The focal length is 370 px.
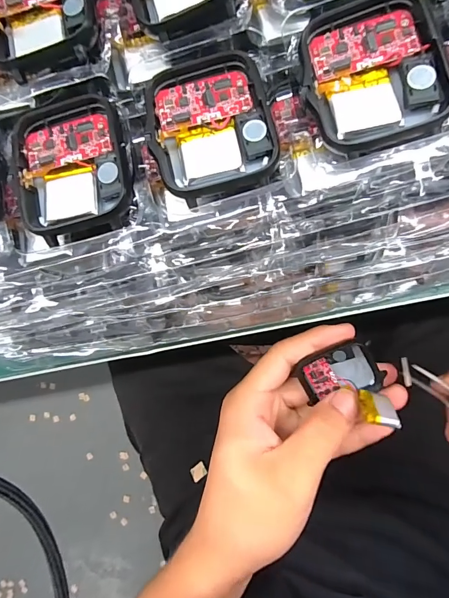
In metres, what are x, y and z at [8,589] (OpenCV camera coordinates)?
(-0.525, 0.702, 0.937)

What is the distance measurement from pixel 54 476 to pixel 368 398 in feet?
3.28

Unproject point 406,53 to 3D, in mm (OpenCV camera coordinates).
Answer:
(53, -72, 106)

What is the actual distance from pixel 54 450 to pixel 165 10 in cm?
105.2

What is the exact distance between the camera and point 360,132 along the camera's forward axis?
4.28 inches

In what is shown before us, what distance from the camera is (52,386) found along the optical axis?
952mm

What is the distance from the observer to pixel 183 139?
116 millimetres

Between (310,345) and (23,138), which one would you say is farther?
(310,345)

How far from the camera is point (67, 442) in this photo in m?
0.96

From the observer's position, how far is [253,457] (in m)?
0.21

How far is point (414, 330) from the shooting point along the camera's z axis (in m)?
0.48

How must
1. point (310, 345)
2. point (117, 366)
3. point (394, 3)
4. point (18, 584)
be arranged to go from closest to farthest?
point (394, 3) < point (310, 345) < point (117, 366) < point (18, 584)

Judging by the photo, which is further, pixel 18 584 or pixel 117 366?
pixel 18 584

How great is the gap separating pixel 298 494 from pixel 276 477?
13mm

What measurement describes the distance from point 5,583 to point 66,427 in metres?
0.39

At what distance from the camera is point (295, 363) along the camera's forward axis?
0.735ft

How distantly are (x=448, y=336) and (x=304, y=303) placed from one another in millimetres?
387

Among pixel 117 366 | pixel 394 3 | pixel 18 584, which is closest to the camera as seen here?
pixel 394 3

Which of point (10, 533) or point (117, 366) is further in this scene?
point (10, 533)

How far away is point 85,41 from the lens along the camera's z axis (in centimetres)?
11.7

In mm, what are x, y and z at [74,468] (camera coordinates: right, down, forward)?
(-385, 433, 977)

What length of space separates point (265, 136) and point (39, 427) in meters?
1.03

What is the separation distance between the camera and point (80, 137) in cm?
12.1
